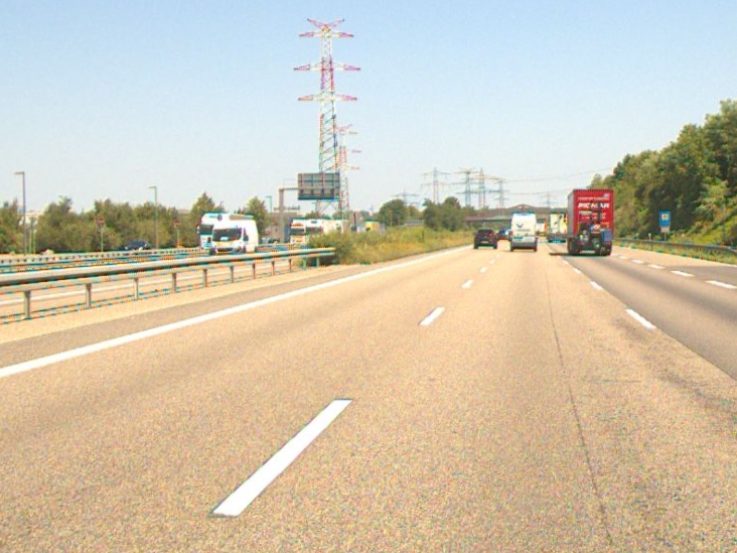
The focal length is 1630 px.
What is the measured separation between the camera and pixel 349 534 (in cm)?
856

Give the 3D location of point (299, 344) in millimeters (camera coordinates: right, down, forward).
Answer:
(-934, 890, 22645)

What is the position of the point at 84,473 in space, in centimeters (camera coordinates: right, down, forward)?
(-181, 120, 1079)

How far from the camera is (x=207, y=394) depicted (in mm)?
15838

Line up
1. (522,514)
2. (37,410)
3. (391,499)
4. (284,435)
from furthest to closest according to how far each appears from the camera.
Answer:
1. (37,410)
2. (284,435)
3. (391,499)
4. (522,514)

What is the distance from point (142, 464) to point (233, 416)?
2752 millimetres

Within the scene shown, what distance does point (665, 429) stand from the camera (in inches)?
507

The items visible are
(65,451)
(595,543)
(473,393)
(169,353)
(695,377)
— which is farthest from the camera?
(169,353)

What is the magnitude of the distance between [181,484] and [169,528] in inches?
60.8

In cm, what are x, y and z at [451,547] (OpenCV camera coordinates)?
(42, 129, 821)

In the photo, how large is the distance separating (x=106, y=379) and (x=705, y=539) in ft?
33.4

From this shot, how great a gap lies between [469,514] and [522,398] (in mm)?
6271

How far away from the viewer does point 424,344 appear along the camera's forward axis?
22779 mm

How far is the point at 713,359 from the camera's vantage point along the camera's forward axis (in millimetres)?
19858

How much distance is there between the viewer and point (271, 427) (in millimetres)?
13209

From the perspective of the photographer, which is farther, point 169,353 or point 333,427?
point 169,353

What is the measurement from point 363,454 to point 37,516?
2904 mm

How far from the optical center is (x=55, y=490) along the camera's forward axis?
10.1 m

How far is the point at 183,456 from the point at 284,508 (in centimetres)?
221

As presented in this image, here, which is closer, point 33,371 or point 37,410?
point 37,410

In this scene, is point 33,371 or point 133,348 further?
point 133,348

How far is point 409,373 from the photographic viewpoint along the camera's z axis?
18120mm

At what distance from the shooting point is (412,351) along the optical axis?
21.6 m
